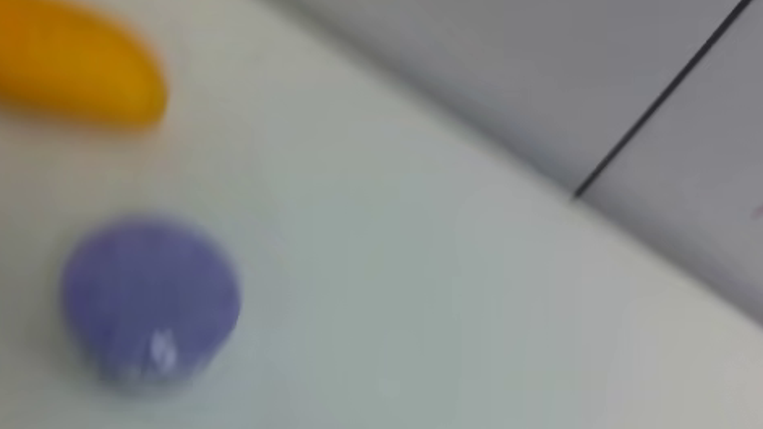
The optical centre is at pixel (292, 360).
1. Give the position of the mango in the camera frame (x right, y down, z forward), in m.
[-0.117, -0.139, 0.441]
